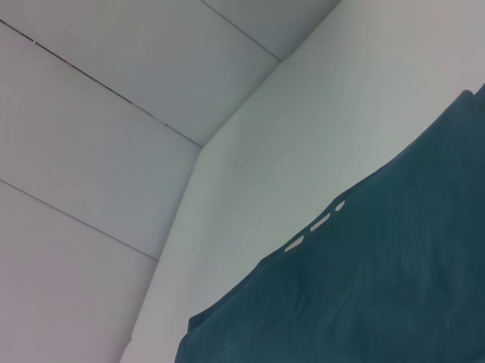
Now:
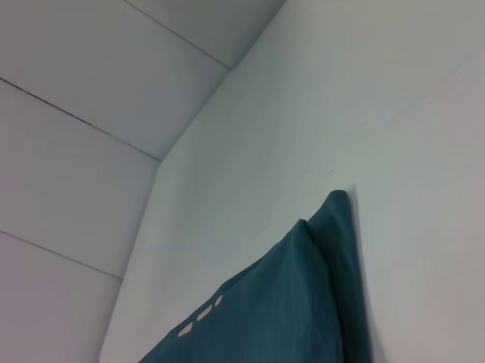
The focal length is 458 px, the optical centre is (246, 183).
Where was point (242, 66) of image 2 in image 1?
[293, 60]
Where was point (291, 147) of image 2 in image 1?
[343, 148]
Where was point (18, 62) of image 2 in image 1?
[74, 39]
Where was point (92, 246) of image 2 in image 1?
[130, 224]
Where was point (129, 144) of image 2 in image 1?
[172, 127]
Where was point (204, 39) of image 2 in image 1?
[257, 29]
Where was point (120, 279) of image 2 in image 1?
[155, 260]
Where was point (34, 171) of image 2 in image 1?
[81, 147]
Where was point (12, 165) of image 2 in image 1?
[61, 140]
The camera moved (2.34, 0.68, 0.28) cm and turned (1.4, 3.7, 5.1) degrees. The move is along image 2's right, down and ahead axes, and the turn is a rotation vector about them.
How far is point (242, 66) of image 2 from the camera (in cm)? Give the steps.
Same point in image 1: (293, 60)
Lens distortion: small
Corrected for the turn = (293, 60) rotated by (-1.4, -3.7, -5.1) degrees = (253, 70)
Shift in x = 253 - 242 = 11 px
Pixels from centre = 253 - 246 = 7 px
Depth = (focal length * move right - pixels from centre * move ahead) / shift = (458 * 2.34 - 7 * 0.28) / 11 = (1071.72 - 1.96) / 11 = 1069.76 / 11 = 97.3 cm
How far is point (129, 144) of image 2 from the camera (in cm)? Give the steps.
Same point in image 1: (172, 127)
Lens distortion: small
Corrected for the turn = (172, 127) rotated by (-1.4, -3.7, -5.1) degrees = (137, 146)
Shift in x = 137 - 129 = 8 px, too small to triangulate
Depth by eye ~ 124.6 cm
